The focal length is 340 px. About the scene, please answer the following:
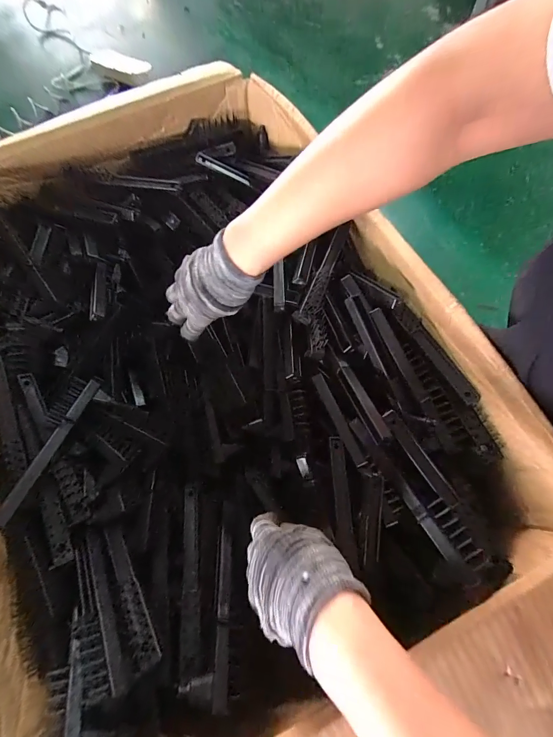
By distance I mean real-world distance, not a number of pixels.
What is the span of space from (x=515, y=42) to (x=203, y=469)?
45.5 centimetres

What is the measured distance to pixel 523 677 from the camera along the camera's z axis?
25.4cm

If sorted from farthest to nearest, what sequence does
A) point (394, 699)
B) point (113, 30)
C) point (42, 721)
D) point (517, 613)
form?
point (113, 30) → point (42, 721) → point (517, 613) → point (394, 699)

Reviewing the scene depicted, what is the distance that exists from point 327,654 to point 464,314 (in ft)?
1.016

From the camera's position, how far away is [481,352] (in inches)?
13.30

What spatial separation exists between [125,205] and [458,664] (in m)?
0.607

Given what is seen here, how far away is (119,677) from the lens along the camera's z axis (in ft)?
0.932

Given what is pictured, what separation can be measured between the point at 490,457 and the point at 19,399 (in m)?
0.532

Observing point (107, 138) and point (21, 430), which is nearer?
point (21, 430)

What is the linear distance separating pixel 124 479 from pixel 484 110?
18.30 inches

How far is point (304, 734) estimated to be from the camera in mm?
235

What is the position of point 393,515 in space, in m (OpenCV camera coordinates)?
(0.118, 0.149, 0.347)

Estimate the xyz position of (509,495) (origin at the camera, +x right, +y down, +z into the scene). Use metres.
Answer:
(0.254, 0.139, 0.375)

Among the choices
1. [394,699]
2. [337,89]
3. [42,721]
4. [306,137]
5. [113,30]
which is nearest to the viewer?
[394,699]

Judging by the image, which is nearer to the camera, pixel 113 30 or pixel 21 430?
pixel 21 430

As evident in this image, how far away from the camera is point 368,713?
181 mm

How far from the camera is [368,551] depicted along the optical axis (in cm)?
34.1

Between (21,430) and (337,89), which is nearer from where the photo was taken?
(21,430)

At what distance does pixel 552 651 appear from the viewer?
261 mm

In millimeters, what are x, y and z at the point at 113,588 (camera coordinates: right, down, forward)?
(-156, 210, 327)

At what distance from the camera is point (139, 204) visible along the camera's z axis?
482 millimetres

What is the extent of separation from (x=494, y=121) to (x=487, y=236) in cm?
58.8

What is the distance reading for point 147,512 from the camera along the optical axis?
0.394m
